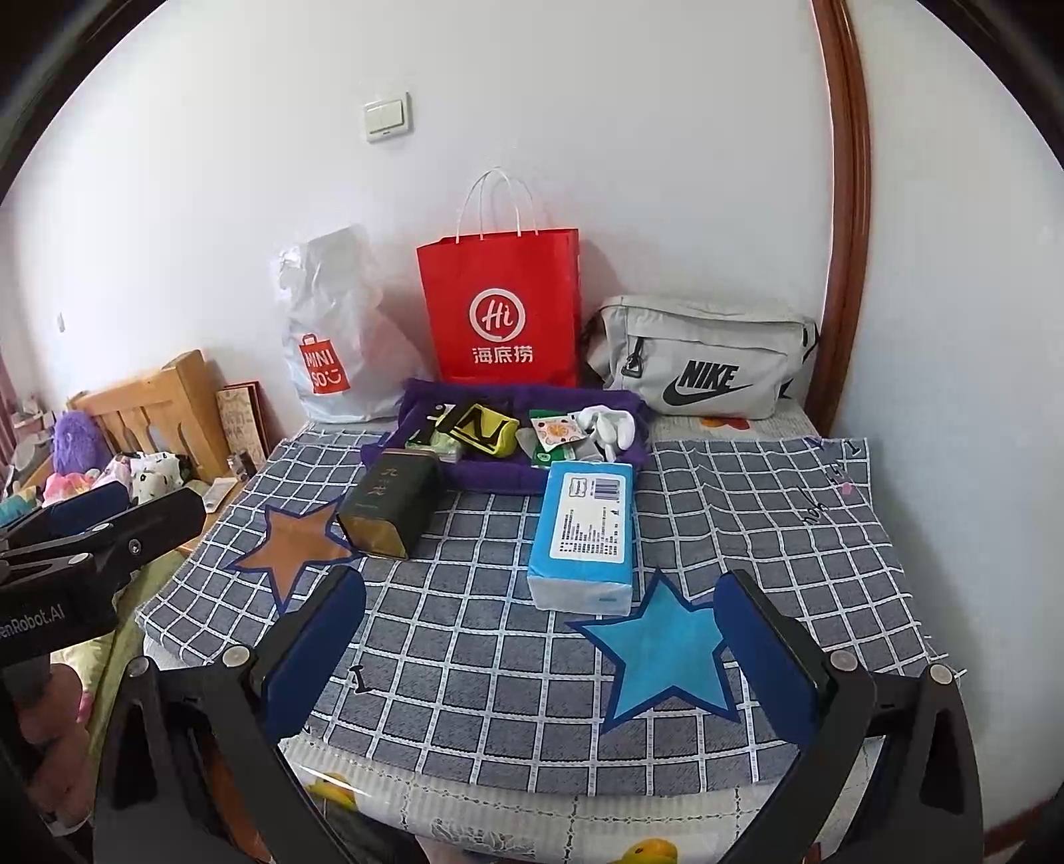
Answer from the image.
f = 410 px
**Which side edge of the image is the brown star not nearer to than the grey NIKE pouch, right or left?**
Right.

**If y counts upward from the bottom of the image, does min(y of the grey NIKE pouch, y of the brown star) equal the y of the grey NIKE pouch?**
No.

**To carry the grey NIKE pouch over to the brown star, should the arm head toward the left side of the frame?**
Yes.

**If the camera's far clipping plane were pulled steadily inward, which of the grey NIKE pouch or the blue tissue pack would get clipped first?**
The grey NIKE pouch.

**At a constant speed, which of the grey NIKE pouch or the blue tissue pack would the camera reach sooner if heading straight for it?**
The blue tissue pack.

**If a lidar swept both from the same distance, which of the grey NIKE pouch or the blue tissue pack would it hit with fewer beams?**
The blue tissue pack.

